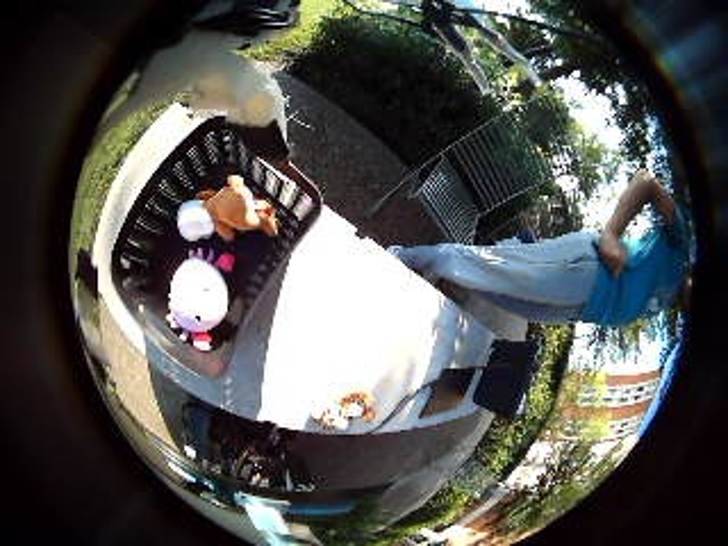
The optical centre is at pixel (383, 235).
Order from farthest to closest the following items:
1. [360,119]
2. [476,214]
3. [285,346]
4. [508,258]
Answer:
[360,119], [476,214], [508,258], [285,346]

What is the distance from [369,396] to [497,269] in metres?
0.542

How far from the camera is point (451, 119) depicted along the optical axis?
939 millimetres

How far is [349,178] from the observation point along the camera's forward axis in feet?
3.293

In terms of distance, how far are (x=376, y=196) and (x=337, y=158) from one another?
13.85 inches

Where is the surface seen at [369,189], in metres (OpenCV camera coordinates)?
(-0.057, -0.395, 1.076)

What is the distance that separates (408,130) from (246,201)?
4.293 feet

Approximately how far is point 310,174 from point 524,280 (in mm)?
1082

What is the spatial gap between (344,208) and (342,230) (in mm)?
582

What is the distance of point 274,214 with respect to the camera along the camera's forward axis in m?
0.325

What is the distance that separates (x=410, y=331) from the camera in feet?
1.735

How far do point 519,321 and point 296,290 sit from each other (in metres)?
3.482

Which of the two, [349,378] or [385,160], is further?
[385,160]

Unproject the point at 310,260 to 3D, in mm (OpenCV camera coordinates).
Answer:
(-159, 23, 386)

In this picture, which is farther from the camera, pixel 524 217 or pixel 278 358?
pixel 524 217

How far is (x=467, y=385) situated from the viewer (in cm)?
70.0

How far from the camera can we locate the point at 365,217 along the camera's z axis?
41.01 inches

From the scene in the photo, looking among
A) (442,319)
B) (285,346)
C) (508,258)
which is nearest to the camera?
(285,346)

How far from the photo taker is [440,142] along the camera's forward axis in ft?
3.654

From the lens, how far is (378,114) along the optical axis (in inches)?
43.44

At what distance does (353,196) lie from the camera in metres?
1.011

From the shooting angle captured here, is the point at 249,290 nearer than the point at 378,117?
Yes

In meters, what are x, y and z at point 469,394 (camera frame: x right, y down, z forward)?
(0.553, 0.869, 0.749)
